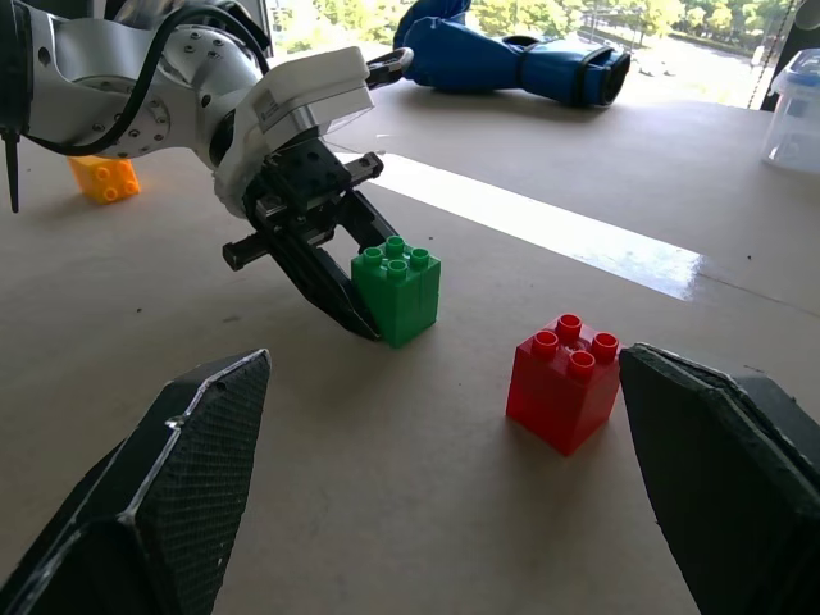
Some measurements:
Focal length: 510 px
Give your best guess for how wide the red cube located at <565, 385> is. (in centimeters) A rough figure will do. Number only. 4
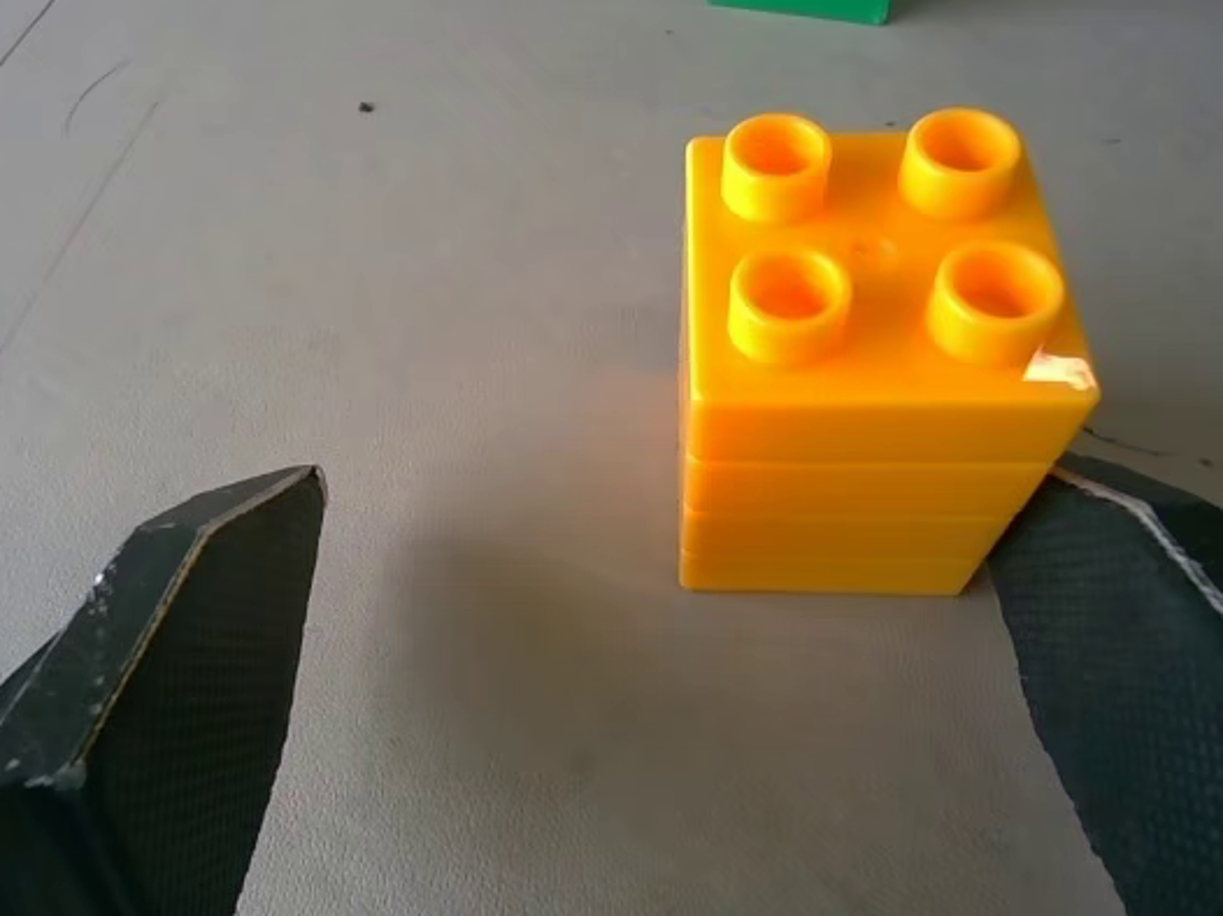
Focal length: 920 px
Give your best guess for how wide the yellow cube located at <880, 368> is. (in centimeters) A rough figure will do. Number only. 3
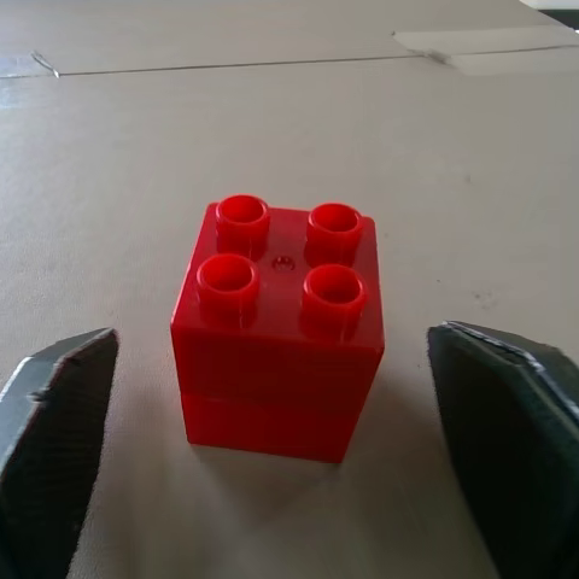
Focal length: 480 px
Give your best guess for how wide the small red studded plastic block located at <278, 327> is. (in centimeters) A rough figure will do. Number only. 3
